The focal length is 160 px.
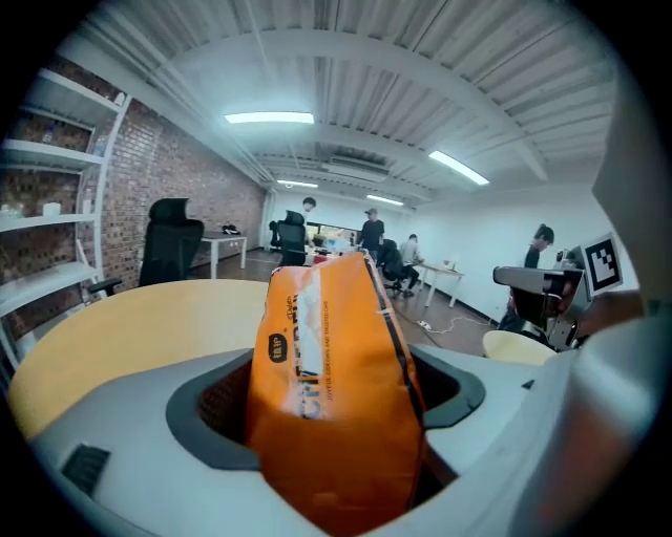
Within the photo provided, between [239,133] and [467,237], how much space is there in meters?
4.940

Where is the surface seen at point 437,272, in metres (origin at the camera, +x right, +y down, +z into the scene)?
(1.750, 0.052, 2.397)

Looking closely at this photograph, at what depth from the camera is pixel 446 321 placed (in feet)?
6.751

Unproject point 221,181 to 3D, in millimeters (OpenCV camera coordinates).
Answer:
(-2245, -1752, 2565)

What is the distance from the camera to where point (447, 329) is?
1.831 m

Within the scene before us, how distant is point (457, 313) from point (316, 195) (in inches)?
185.64

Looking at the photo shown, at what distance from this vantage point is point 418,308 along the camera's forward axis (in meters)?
2.399

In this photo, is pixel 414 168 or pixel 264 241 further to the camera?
pixel 264 241

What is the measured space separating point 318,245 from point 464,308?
119.00 inches

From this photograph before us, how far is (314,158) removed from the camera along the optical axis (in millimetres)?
3346

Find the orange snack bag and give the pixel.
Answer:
(334, 388)

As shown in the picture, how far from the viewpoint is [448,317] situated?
2.188 meters

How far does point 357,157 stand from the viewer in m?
3.026

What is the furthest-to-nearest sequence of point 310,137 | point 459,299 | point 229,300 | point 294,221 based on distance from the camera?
1. point 459,299
2. point 310,137
3. point 294,221
4. point 229,300

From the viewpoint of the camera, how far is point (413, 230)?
4616 millimetres

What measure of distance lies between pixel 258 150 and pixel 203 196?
1815 millimetres

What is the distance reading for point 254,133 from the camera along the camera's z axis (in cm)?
226.4
